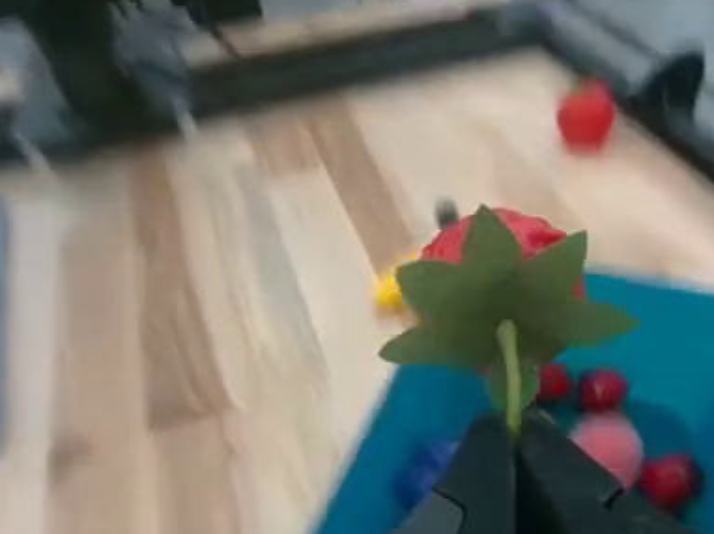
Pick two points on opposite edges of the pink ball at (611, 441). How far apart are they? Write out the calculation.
True size ≈ 2.9 cm
Endpoints: (586, 417), (641, 471)
Size in pixels = √((641 - 586)² + (471 - 417)²) = 77 px
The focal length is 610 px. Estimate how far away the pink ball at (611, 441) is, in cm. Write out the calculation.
Depth = focal length · true size / size in pixels = 610 · 2.9 / 77 = 23.0 cm
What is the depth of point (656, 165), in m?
0.417
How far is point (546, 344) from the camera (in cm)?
10.4
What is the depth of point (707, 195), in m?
0.393
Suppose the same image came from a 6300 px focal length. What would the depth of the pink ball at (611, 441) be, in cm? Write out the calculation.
Depth = focal length · true size / size in pixels = 6300 · 2.9 / 77 = 237.3 cm
